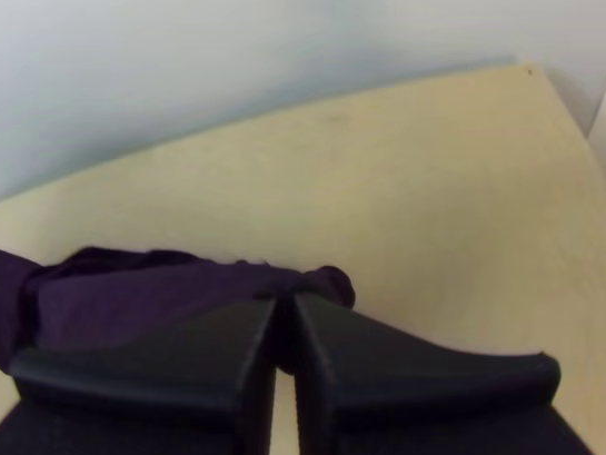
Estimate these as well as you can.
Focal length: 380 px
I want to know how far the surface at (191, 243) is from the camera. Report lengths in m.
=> about 0.461 meters
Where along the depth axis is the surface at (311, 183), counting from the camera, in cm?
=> about 45.2 centimeters
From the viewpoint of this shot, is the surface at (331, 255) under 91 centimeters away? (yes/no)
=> yes
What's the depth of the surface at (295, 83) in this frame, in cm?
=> about 54.2 centimeters
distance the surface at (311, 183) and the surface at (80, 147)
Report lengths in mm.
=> about 440 millimeters
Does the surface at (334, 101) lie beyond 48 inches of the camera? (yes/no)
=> no
